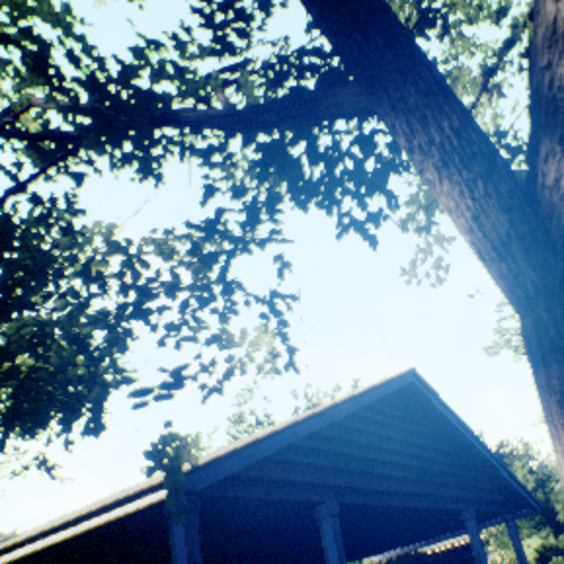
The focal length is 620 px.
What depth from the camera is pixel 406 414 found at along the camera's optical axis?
11025 mm

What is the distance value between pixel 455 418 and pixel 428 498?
1.79 metres

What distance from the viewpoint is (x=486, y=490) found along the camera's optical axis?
1267cm

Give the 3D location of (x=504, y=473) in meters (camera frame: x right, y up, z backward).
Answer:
(4.75, -4.08, -12.46)

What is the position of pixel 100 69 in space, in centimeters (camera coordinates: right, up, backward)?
(-36, 44, -141)

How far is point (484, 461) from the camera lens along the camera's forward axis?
1210 cm

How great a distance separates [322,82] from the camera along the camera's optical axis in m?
1.55

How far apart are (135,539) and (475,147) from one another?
743 cm

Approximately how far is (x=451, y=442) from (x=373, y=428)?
3.00 meters

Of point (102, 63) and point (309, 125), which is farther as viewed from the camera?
point (309, 125)

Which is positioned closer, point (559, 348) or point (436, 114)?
point (559, 348)

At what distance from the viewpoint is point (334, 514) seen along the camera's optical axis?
7.86 meters

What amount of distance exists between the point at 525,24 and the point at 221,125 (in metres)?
2.69

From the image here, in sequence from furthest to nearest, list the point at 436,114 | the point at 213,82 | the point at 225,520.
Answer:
the point at 225,520
the point at 213,82
the point at 436,114

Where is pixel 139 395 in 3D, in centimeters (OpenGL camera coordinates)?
(-28, -24, -135)

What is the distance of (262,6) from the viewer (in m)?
2.06

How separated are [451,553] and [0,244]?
42.3 meters

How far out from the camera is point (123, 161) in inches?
70.8

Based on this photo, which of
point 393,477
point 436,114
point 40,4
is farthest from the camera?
point 393,477

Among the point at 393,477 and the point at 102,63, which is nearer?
the point at 102,63

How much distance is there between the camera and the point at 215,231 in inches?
84.6

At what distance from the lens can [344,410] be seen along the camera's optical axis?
8.16m

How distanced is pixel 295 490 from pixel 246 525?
1.14m
